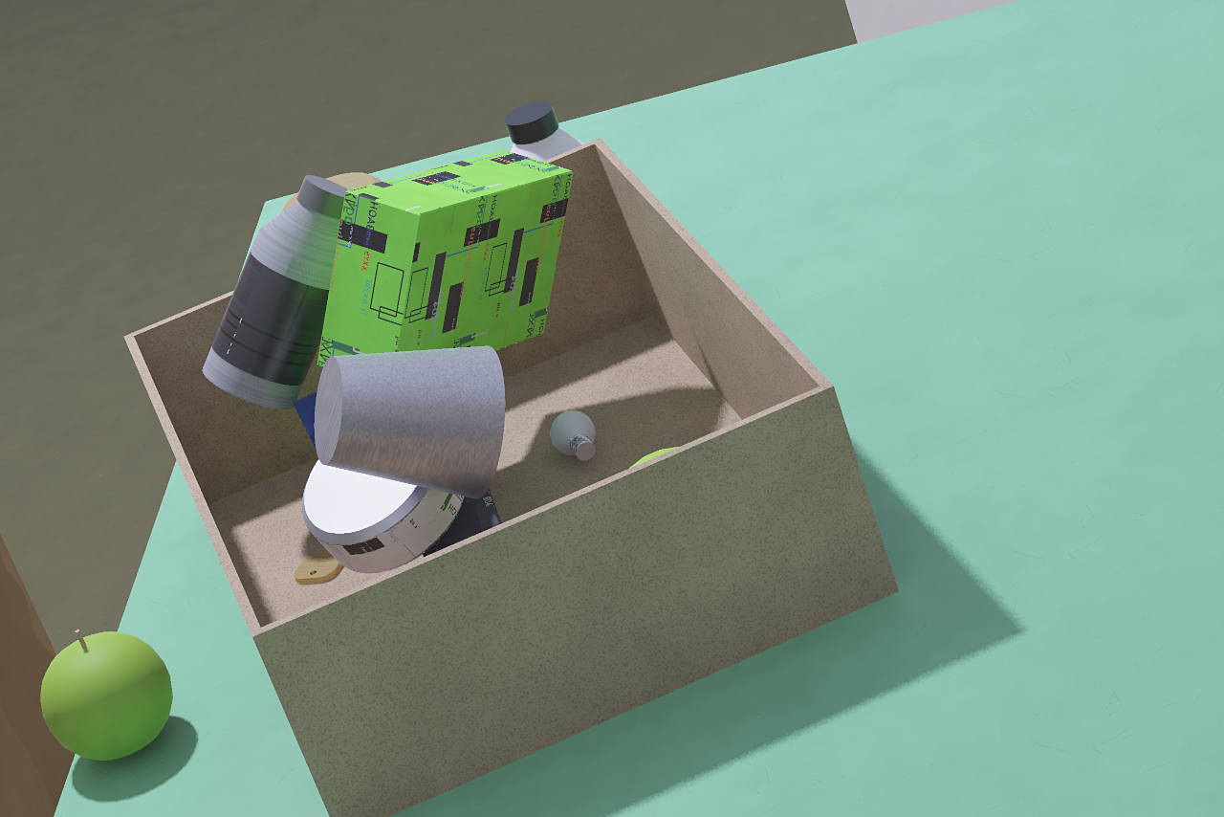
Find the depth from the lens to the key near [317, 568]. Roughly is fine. About 1.8 meters.
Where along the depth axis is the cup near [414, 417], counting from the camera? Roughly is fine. About 1.6 meters.
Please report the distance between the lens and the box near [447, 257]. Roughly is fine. About 1.7 meters.
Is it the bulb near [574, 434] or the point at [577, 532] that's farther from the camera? The bulb near [574, 434].
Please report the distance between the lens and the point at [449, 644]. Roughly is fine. About 1.6 meters.
